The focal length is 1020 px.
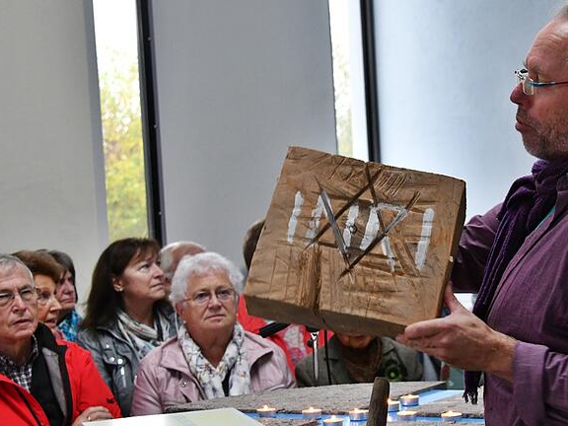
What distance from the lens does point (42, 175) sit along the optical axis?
5.85m

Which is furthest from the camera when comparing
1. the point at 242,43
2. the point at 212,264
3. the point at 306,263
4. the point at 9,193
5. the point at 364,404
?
the point at 242,43

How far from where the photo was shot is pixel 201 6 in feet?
21.9

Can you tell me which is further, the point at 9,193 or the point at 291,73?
the point at 291,73

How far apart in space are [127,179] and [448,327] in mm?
4923

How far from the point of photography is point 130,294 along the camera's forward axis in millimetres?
4557

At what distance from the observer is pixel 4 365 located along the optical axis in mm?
3577

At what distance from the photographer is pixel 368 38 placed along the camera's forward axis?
7783mm

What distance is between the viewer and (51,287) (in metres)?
4.60

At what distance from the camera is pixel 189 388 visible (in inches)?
149

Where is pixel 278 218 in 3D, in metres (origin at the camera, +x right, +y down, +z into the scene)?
(-0.01, 0.01, 1.81)

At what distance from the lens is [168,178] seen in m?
6.48

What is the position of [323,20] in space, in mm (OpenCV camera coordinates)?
(290, -1400, 7398)

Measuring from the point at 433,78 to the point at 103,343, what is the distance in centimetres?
379

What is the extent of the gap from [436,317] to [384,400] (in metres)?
0.53

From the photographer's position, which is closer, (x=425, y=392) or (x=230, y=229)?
(x=425, y=392)

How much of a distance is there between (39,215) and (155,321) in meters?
1.55

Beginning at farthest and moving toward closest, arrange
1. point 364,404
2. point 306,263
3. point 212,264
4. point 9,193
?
point 9,193
point 212,264
point 364,404
point 306,263

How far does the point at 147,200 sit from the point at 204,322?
104 inches

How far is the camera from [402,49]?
24.6 feet

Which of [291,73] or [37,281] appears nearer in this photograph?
[37,281]

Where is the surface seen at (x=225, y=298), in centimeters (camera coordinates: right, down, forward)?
(-23, 34, 404)

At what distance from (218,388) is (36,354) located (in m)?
0.67
